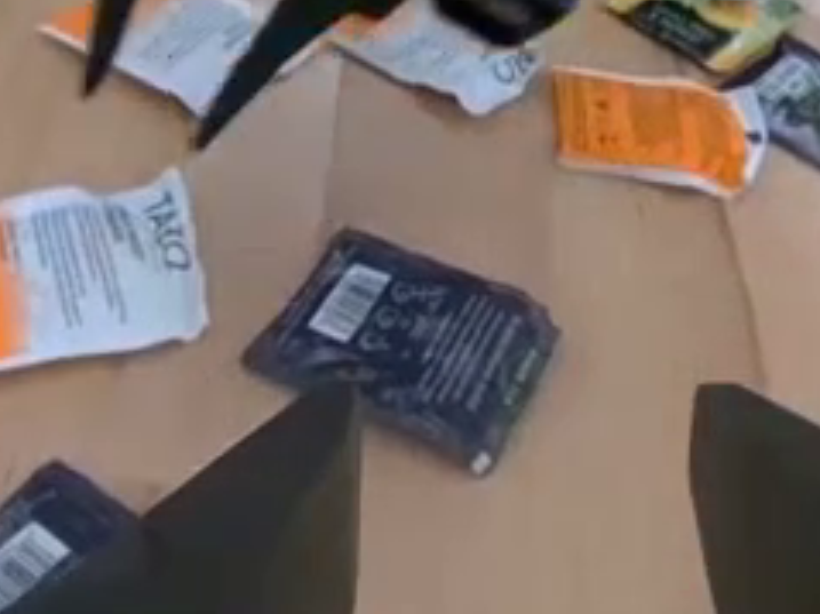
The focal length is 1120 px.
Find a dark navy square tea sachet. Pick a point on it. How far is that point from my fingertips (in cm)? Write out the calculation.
Where the fingertips would meet: pixel (540, 429), depth: about 10.9 cm
Dark navy square tea sachet: pixel (392, 324), depth: about 32.0 cm
Ahead = object depth - fingertip depth = 32.0 - 10.9 = 21.1 cm
Right of the fingertips: about -2.2 cm
Down from the fingertips: about 0.6 cm
Distance = sqrt(ahead^2 + right^2 + down^2) = sqrt(21.1^2 + (-2.2)^2 + 0.6^2) = 21.2 cm
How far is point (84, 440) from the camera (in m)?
0.283
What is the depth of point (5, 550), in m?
0.251
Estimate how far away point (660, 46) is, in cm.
46.4
